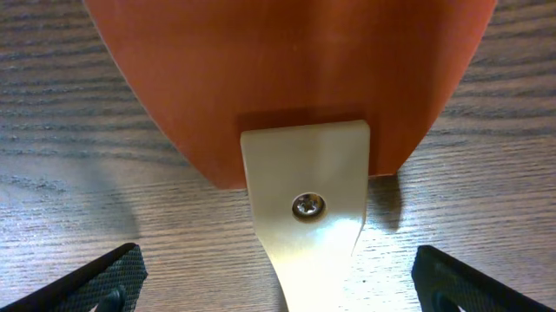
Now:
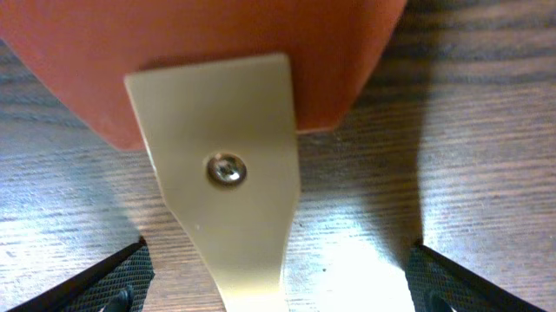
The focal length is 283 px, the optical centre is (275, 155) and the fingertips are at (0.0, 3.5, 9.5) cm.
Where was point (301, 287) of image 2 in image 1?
[344, 296]
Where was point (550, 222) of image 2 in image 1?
[549, 240]
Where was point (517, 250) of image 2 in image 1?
[522, 262]
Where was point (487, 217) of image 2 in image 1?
[500, 237]
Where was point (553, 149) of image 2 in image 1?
[554, 184]
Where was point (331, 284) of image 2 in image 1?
[368, 293]
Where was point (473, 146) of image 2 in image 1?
[491, 181]
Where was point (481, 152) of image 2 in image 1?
[498, 186]
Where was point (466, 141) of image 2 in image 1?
[486, 178]
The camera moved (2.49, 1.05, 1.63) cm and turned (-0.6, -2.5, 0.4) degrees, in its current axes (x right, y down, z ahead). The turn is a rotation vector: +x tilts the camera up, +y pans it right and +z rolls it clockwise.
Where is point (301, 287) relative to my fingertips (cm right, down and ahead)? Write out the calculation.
Same point in image 1: (344, 296)
Lens distortion: small
Corrected for the turn = (344, 296) rotated by (0.6, 2.5, -0.4) degrees = (358, 293)
Shift in x = 358 - 301 = 57 px
Pixels from centre = 358 - 275 = 83 px
Depth = (focal length * move right - pixels from centre * move ahead) / shift = (283 * 2.49 - 83 * 1.63) / 57 = (704.67 - 135.29) / 57 = 569.38 / 57 = 10.0 cm
Right of the camera = (x - centre x) * depth / focal length = (301 - 275) * 10.0 / 283 = 0.9 cm
Down from the camera = (y - centre y) * depth / focal length = (287 - 155) * 10.0 / 283 = 4.7 cm
From the fingertips = (right, down, depth) - fingertips = (0.9, 4.7, 10.0) - (0.0, 3.5, 9.5) = (0.9, 1.2, 0.5) cm
Between the fingers? maybe
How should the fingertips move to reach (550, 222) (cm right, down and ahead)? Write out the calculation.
Same point in image 1: (549, 240)
Lens distortion: small
Corrected for the turn = (549, 240) rotated by (0.6, 2.5, -0.4) degrees = (574, 238)
Shift in x = 574 - 550 = 24 px
Pixels from centre = 574 - 275 = 299 px
Depth = (focal length * move right - pixels from centre * move ahead) / shift = (283 * 2.49 - 299 * 1.63) / 24 = (704.67 - 487.37) / 24 = 217.3 / 24 = 9.1 cm
Right of the camera = (x - centre x) * depth / focal length = (550 - 275) * 9.1 / 283 = 8.8 cm
Down from the camera = (y - centre y) * depth / focal length = (222 - 155) * 9.1 / 283 = 2.2 cm
From the fingertips = (right, down, depth) - fingertips = (8.8, 2.2, 9.1) - (0.0, 3.5, 9.5) = (8.8, -1.3, -0.4) cm
Between the fingers? no
